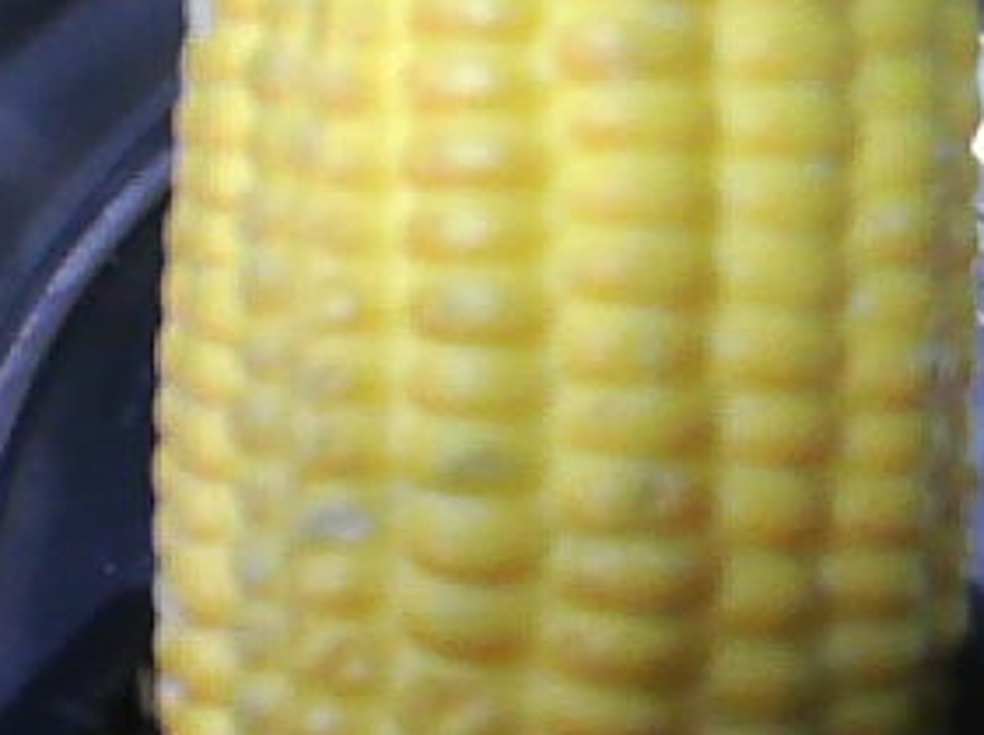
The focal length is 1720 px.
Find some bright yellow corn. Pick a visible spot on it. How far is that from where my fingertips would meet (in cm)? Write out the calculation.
Where the fingertips would meet: at (548, 708), depth ≈ 11.7 cm
Bright yellow corn: at (572, 278), depth ≈ 7.9 cm
Ahead = object depth − fingertip depth = 7.9 − 11.7 = -3.8 cm
Right of the fingertips ≈ 0.0 cm
Down from the fingertips ≈ -3.0 cm
Straight-line distance = √(ahead² + right² + down²) = √((-3.8)² + 0.0² + (-3.0)²) = 4.8 cm
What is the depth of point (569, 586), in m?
0.08
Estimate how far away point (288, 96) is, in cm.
8.4
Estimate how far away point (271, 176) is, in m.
0.09
